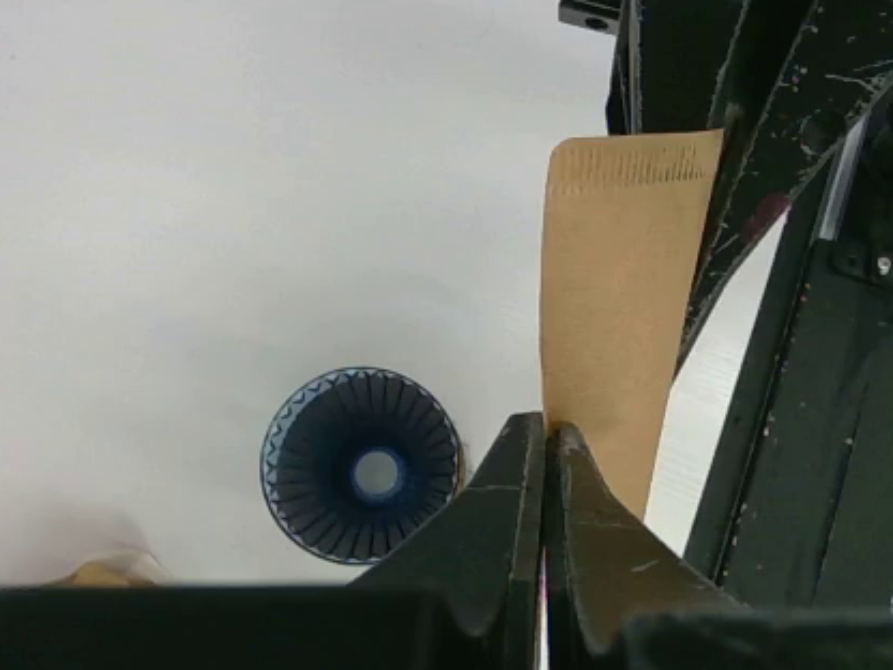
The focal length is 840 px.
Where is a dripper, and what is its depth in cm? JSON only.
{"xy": [363, 467], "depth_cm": 47.8}
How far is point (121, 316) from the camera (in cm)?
56.7
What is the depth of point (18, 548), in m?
0.53
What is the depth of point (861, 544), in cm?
56.7
